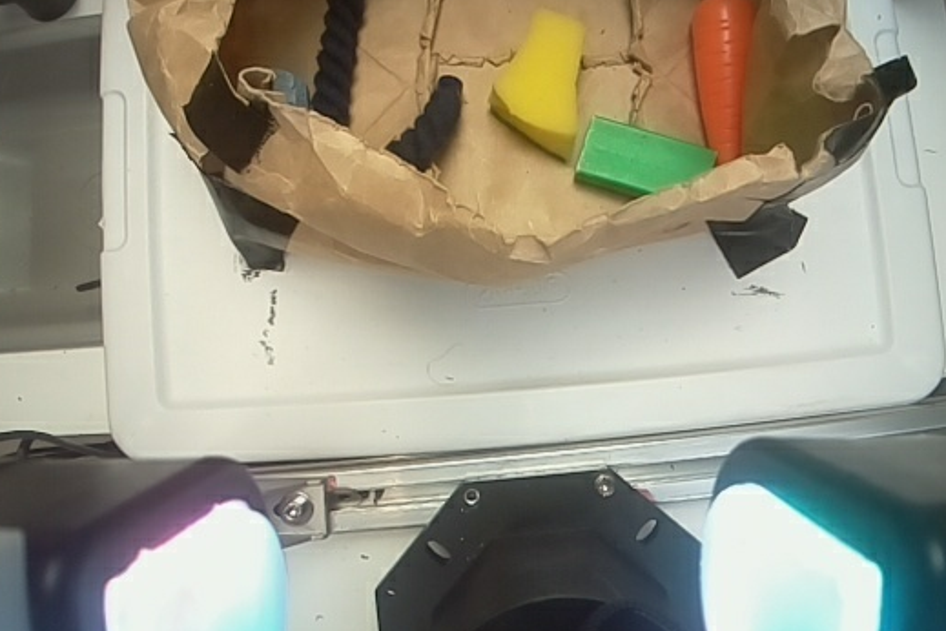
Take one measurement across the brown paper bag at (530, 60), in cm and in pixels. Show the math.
Real size ≈ 23.3 cm
Opposite edges: (141, 60), (866, 60)
Size in the image = 866 - 141 = 725 px
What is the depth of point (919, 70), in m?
0.295
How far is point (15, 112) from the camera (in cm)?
34.2
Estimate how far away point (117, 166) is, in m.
0.300
